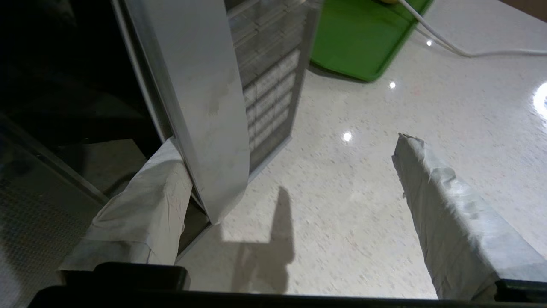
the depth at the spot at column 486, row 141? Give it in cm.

37.8 cm

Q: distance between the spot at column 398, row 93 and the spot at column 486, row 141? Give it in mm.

134 mm

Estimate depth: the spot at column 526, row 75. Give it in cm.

46.0 cm

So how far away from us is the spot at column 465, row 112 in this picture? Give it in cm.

40.1 cm

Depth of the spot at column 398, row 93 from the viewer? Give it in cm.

40.4 cm

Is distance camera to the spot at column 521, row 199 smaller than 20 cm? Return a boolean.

false

